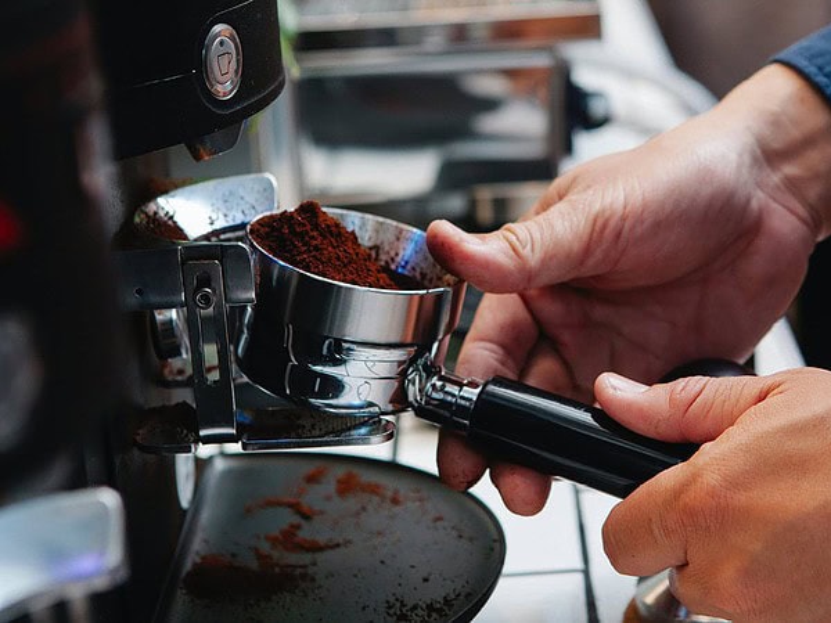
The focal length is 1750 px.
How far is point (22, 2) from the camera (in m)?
0.381
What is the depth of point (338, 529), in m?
0.608
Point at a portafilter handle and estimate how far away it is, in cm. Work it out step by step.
Location: (546, 431)
Edge pixels: (416, 392), (682, 461)
Size in pixels = sqrt((682 - 416)**2 + (461 - 392)**2) = 275 px
Physical size ~ 9.0 cm
Distance = focal length * physical size / size in pixels = 1750 * 9.0 / 275 = 57.3 cm
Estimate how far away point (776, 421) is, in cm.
54.8
